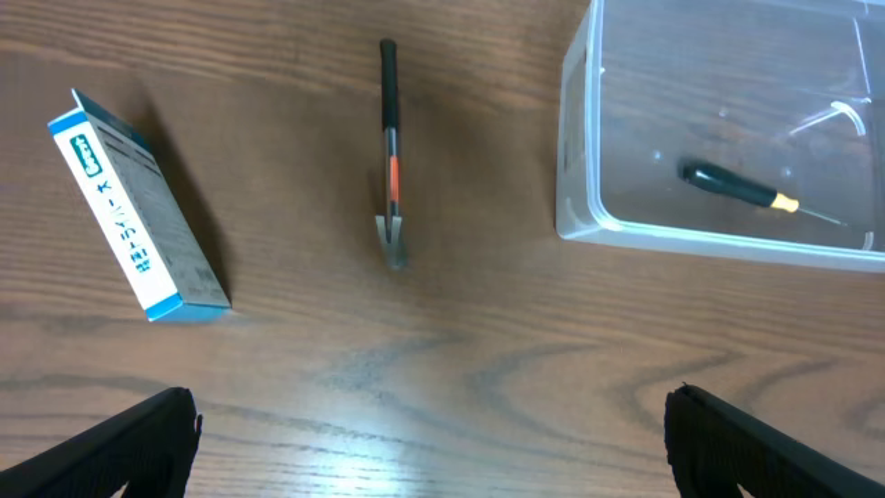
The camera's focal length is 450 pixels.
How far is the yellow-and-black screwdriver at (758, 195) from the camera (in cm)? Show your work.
Physical span ≈ 15.1 cm
Edges: (680, 166), (840, 225)
Span in pixels = √((840 − 680)² + (225 − 166)²) = 171 px
Depth = focal length × physical span ÷ span in pixels = 450 × 15.1 ÷ 171 = 39.7 cm
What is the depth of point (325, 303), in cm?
33.1
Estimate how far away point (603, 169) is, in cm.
37.1
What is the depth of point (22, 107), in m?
0.333
